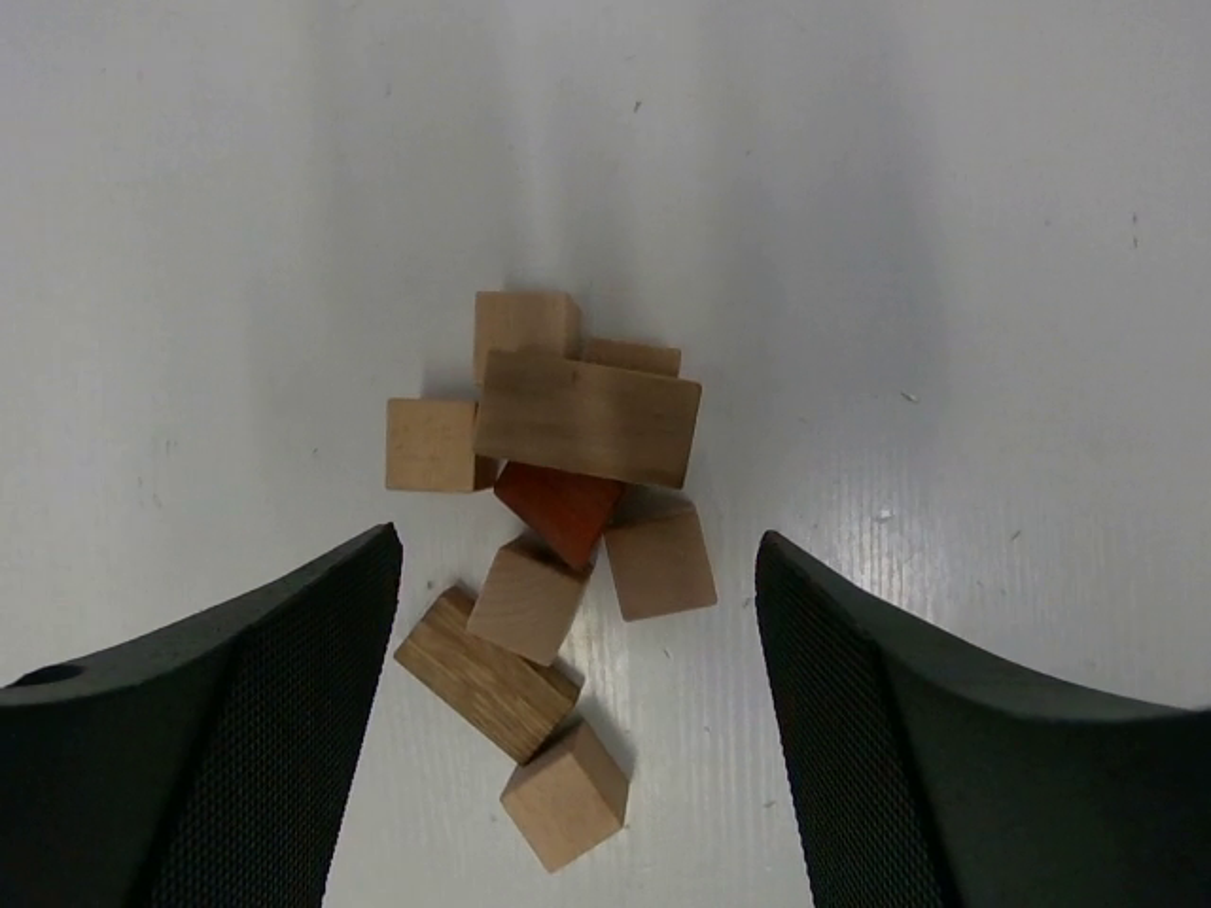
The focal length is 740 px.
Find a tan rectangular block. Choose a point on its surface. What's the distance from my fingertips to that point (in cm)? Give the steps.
Where the fingertips would meet: at (573, 546), depth ≈ 14.9 cm
Tan rectangular block: at (430, 434), depth ≈ 23.5 cm
Ahead = object depth - fingertip depth = 23.5 - 14.9 = 8.6 cm
Right of the fingertips ≈ -4.9 cm
Down from the fingertips ≈ -2.5 cm
Straight-line distance = √(ahead² + right² + down²) = √(8.6² + (-4.9)² + (-2.5)²) = 10.2 cm
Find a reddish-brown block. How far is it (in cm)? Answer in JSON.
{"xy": [561, 506], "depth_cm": 22.6}
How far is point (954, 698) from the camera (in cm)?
6.9
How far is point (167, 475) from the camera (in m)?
0.274
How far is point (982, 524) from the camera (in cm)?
24.8
